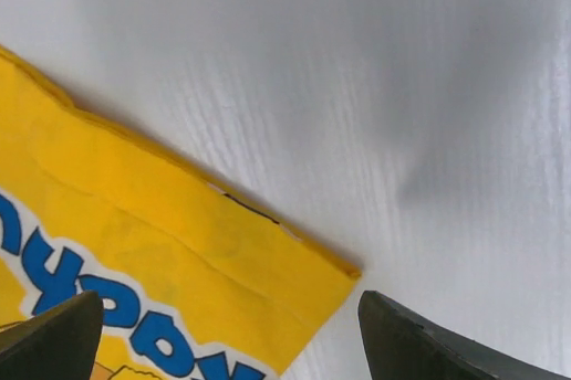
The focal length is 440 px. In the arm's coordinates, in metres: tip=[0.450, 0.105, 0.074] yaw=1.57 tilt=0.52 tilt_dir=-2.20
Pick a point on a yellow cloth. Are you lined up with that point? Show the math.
Yellow cloth: at (27, 202)
Going straight down, the gripper lands at: (280, 228)
Gap right in the image ≈ -0.158 m
Gap up in the image ≈ -0.025 m (measured in the arm's xy plane; from this camera angle, the point appears above the landing spot)
Image right, in the arm's axes = (cos(yaw), sin(yaw)) = (cos(1.57), sin(1.57)) = (0.001, 1.000)
Image up, in the arm's axes = (-sin(yaw), cos(yaw)) = (-1.000, 0.001)
Move = gap right · image right + gap up · image up = -0.158 · (0.001, 1.000) + (-0.025) · (-1.000, 0.001) = (0.025, -0.158) m
Goal = tip + move = (0.450, 0.105) + (0.025, -0.158) = (0.475, -0.053) m
Length of the move = √(0.025² + (-0.158)²) = 0.160 m
Lined up (within 0.02 m)? 0.160 ≥ 0.02, so no
